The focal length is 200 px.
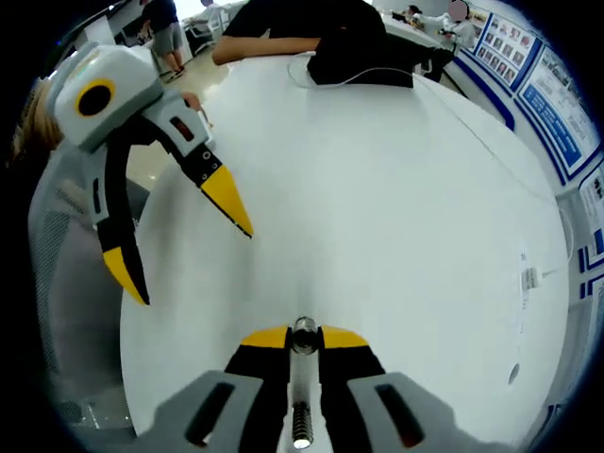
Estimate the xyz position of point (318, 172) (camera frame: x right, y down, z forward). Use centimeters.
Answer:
(1.4, -6.6, 20.8)

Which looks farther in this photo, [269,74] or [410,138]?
[269,74]

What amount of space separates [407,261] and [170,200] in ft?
0.88

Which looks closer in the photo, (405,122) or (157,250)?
(157,250)

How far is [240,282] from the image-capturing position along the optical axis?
6.59 inches

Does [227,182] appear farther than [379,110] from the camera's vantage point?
No

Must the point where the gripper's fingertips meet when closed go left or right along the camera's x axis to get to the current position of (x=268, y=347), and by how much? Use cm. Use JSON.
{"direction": "left", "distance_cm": 2.0}

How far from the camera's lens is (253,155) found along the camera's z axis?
21.5cm

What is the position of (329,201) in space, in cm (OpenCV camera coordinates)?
(2.5, -3.2, 19.7)

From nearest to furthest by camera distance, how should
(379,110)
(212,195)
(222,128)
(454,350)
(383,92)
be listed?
(212,195), (454,350), (222,128), (379,110), (383,92)

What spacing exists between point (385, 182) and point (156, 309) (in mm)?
286

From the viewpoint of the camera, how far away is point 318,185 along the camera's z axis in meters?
0.20

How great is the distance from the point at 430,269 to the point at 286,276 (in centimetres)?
14.8

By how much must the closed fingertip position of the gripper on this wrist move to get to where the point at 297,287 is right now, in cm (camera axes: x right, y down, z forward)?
(-1.1, -1.5, 4.3)

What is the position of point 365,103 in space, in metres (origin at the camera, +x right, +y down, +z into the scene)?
(0.098, -0.210, 0.261)

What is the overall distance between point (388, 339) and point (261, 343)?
131 millimetres

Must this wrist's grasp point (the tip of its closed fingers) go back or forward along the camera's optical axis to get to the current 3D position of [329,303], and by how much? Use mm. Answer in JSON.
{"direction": "forward", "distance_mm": 39}

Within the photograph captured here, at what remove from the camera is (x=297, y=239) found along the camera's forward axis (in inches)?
7.19

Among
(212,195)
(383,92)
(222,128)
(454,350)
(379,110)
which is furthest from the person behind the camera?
(383,92)

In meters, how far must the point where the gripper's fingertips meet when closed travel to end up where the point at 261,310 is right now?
0.06

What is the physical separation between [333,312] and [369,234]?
81 millimetres

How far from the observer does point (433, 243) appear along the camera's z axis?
0.18 m

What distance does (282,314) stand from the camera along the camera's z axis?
0.16 meters

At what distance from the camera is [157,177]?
0.697 feet

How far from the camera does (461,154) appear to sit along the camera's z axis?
238mm

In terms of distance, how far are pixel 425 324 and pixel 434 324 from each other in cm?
1.3

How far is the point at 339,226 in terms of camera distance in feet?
0.62
